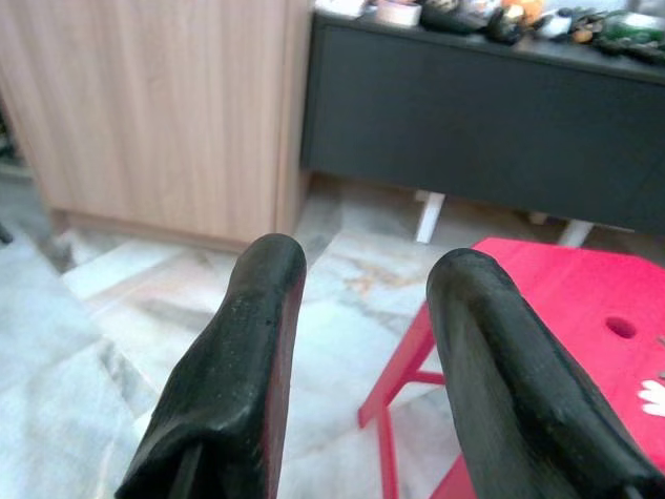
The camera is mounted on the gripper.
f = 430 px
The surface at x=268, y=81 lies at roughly 761 mm from the camera.
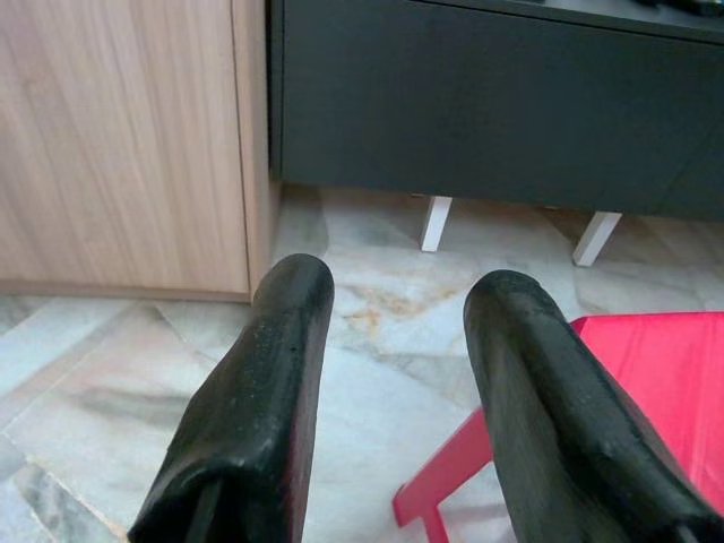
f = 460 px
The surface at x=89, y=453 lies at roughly 659 mm from the camera.
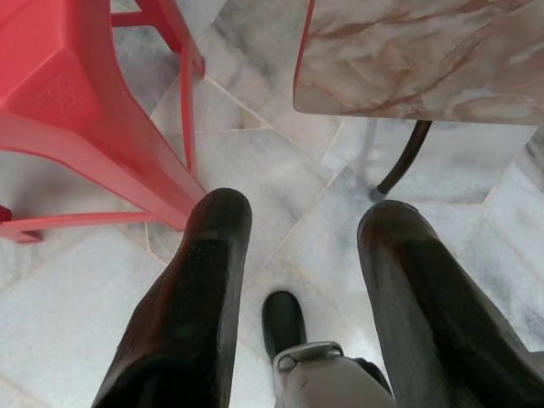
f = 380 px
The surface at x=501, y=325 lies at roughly 64 mm from the camera.
